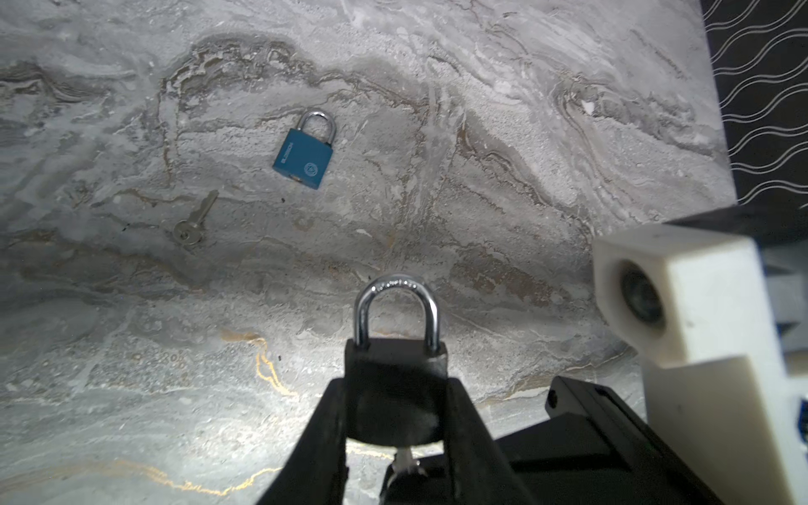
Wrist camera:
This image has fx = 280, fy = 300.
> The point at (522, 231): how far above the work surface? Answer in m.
0.000m
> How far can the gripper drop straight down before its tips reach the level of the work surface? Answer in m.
0.146m
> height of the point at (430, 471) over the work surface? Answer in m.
0.145m
